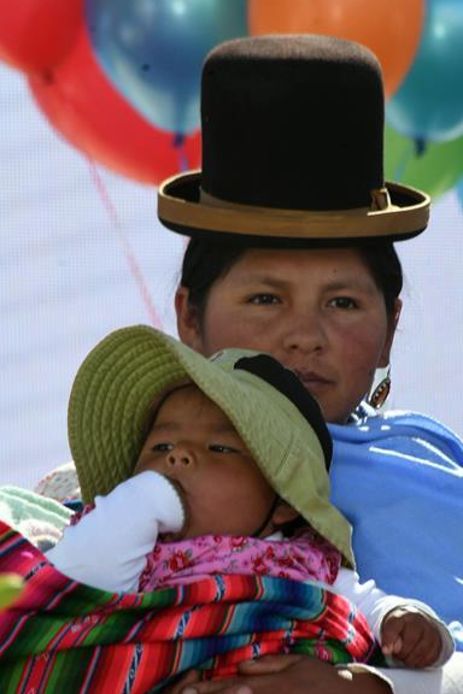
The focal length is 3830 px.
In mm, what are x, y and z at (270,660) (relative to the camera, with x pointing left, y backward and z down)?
(-41, -4007, 328)

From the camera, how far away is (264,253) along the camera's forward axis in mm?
5289

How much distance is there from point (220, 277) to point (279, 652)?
1388 mm

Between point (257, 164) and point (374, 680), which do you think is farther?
point (257, 164)

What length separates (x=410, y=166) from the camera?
9.96m

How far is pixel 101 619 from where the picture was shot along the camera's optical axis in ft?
12.8

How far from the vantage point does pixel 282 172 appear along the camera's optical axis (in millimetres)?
5375

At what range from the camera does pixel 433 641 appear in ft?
13.7

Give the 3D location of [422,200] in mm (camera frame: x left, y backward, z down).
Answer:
(-282, -5658, -216)

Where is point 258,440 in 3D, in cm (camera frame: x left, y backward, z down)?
(-3, -423, 10)

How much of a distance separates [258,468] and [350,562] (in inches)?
6.8

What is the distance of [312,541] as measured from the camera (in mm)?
4405

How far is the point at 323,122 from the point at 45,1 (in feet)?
13.8

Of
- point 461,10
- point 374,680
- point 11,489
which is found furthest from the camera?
point 461,10

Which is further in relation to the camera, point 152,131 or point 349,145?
point 152,131

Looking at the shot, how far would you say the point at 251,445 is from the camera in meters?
4.22

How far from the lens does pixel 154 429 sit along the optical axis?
14.7ft

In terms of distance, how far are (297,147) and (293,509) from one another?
3.47 ft

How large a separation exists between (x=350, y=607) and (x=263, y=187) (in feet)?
4.33

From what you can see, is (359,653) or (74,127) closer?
(359,653)

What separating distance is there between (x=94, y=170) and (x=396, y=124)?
52.7 inches

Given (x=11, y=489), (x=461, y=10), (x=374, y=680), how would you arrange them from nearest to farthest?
(x=374, y=680), (x=11, y=489), (x=461, y=10)

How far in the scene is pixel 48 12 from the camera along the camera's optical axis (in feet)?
31.5
